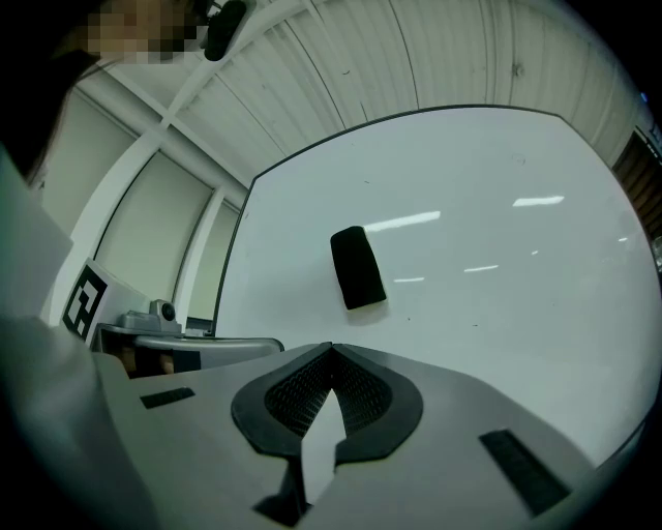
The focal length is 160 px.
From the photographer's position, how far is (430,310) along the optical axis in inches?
6.67

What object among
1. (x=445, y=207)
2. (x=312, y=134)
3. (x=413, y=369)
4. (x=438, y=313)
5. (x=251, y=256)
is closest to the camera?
(x=413, y=369)

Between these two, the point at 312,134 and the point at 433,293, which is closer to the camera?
the point at 433,293

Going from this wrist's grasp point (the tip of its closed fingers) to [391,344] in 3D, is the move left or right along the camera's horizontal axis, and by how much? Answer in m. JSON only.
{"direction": "right", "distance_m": 0.080}

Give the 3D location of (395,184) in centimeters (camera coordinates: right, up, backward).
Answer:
(11.4, 14.4, -25.4)

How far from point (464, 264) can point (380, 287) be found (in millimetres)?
117

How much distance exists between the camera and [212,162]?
1206 millimetres

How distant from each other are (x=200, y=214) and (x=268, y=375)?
1916mm

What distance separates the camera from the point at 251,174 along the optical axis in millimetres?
1553

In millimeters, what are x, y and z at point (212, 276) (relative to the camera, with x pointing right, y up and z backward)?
(-1247, -130, -1390)

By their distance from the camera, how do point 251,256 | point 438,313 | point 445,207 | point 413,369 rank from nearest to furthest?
point 413,369, point 438,313, point 445,207, point 251,256

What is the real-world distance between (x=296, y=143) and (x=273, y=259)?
1.564 meters

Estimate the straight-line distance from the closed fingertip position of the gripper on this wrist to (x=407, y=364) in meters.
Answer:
0.059

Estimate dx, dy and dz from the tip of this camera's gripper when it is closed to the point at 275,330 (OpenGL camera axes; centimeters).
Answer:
(-9.4, -6.5, -15.1)

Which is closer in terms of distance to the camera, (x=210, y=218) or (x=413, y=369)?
(x=413, y=369)

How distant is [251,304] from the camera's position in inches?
12.01

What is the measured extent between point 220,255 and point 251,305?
159.1 centimetres

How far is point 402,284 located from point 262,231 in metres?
0.347

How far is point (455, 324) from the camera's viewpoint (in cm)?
15.0

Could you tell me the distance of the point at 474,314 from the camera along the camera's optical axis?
0.470ft

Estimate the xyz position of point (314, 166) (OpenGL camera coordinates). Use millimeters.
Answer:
(-48, 268, -384)

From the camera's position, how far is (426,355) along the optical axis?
154 millimetres

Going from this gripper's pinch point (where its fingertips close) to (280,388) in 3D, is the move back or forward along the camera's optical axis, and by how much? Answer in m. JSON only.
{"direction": "back", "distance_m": 0.048}

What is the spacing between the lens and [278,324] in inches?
10.18

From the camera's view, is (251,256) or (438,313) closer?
(438,313)

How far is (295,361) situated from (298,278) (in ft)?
0.664

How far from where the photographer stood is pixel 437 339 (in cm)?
15.5
